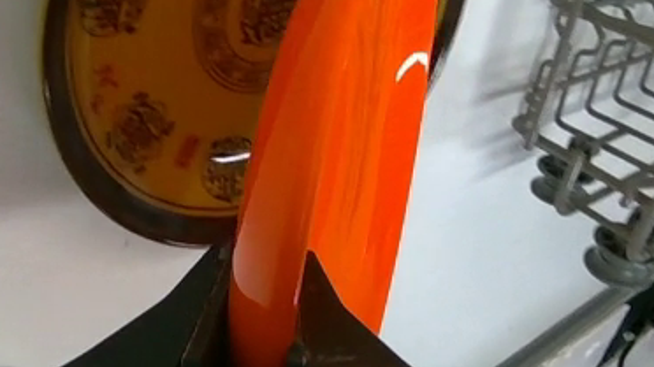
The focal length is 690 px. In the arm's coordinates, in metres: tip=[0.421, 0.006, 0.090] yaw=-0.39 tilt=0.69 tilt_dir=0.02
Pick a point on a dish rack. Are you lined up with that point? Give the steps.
Dish rack: at (628, 88)
Going straight down, the gripper lands at: (118, 127)
Gap right in the picture ~ 0.320 m
Gap up in the picture ~ -0.093 m (measured in the arm's xy plane; from this camera angle, the point appears above the landing spot)
Picture right, in the arm's axes = (cos(yaw), sin(yaw)) = (cos(-0.39), sin(-0.39)) = (0.925, -0.380)
Picture up, in the arm's axes = (-sin(yaw), cos(yaw)) = (0.380, 0.925)
Move = gap right * picture right + gap up * picture up = 0.320 * (0.925, -0.380) + (-0.093) * (0.380, 0.925) = (0.261, -0.208) m
Target = tip + move = (0.421, 0.006) + (0.261, -0.208) = (0.682, -0.202) m
Distance to move = sqrt(0.261**2 + (-0.208)**2) = 0.334 m
Lined up (within 0.02 m)? 0.334 >= 0.02, so no
